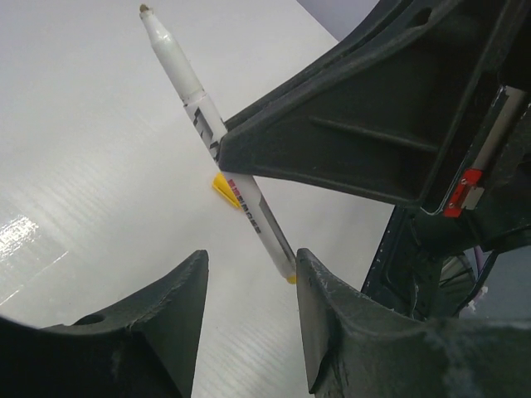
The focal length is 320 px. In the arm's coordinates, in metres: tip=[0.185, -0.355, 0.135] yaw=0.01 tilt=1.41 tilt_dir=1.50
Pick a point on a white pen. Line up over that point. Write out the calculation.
White pen: pixel (202, 111)
Where the gripper would land: (251, 256)
Error right in the picture ≈ -0.043 m
Error up in the picture ≈ 0.025 m
Picture right, in the arm's axes = (cos(yaw), sin(yaw)) = (cos(0.01), sin(0.01)) = (1.000, 0.010)
Picture up, in the arm's axes = (-sin(yaw), cos(yaw)) = (-0.010, 1.000)
Move = error right · picture right + error up · picture up = -0.043 · (1.000, 0.010) + 0.025 · (-0.010, 1.000) = (-0.043, 0.025) m
Target = tip + move = (0.185, -0.355) + (-0.043, 0.025) = (0.142, -0.330) m
Distance to move = √((-0.043)² + 0.025²) = 0.050 m
Lined up before the move (within 0.02 m)? 0.050 ≥ 0.02, so no
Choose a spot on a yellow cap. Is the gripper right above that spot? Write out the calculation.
Yellow cap: pixel (218, 186)
Where the gripper would land: (251, 256)
Error right in the picture ≈ 0.013 m, after correcting for the viewing angle (in raw pixels, the point is left of the landing spot)
Error up in the picture ≈ 0.111 m
Picture right, in the arm's axes = (cos(yaw), sin(yaw)) = (cos(0.01), sin(0.01)) = (1.000, 0.010)
Picture up, in the arm's axes = (-sin(yaw), cos(yaw)) = (-0.010, 1.000)
Move = error right · picture right + error up · picture up = 0.013 · (1.000, 0.010) + 0.111 · (-0.010, 1.000) = (0.012, 0.111) m
Target = tip + move = (0.185, -0.355) + (0.012, 0.111) = (0.197, -0.244) m
Distance to move = √(0.012² + 0.111²) = 0.112 m
Lined up (within 0.02 m)? 0.112 ≥ 0.02, so no
